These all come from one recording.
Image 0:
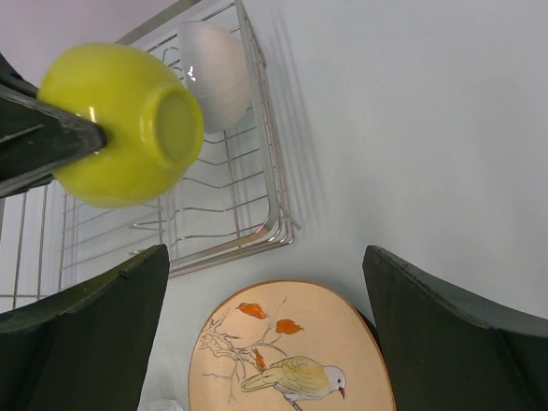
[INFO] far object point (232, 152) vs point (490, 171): point (232, 152)
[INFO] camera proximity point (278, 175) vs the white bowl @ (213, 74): white bowl @ (213, 74)
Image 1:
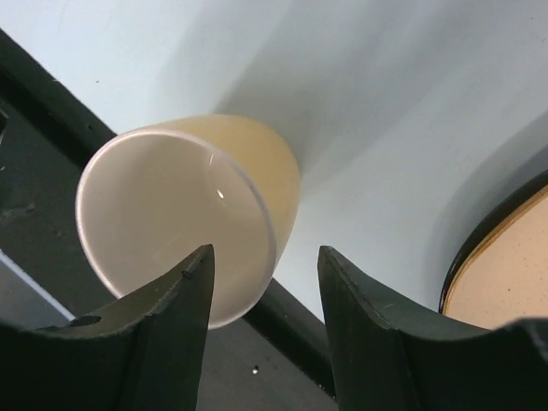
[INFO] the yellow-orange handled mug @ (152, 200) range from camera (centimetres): 17
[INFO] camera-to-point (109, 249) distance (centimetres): 15
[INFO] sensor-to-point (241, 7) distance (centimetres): 20
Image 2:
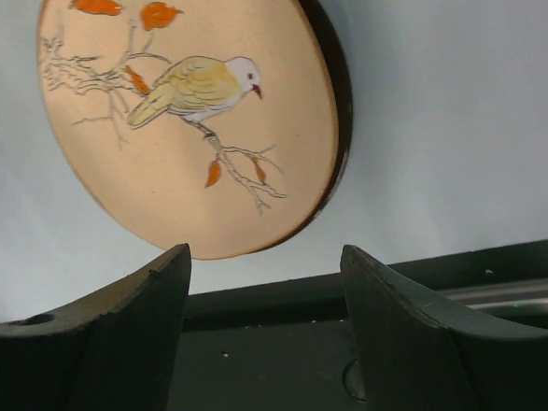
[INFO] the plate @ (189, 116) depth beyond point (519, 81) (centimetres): 5
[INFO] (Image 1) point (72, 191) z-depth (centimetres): 26
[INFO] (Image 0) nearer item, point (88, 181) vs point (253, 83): point (88, 181)
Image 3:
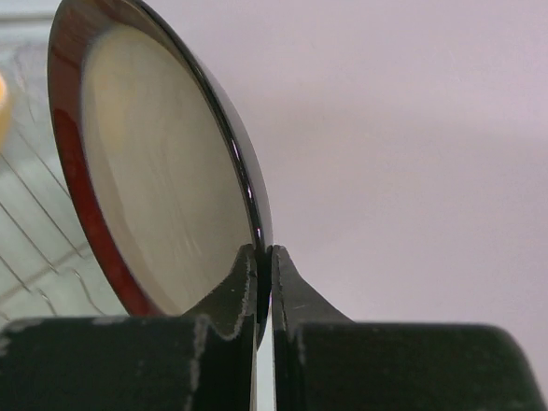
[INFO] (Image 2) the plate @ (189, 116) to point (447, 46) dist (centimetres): 15
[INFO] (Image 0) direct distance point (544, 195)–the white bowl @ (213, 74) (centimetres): 31
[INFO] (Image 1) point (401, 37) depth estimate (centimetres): 18
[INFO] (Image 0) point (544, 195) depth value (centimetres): 30
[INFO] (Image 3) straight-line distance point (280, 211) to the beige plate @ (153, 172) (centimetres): 36
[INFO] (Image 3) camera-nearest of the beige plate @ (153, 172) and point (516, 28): beige plate @ (153, 172)
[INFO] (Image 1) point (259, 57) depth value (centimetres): 20
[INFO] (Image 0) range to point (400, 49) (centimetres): 40
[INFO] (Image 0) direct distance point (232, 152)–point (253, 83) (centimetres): 12
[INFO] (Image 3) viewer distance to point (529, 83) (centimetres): 35
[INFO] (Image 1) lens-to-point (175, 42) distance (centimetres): 21
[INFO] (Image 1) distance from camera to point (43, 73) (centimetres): 25
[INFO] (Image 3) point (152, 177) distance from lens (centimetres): 22
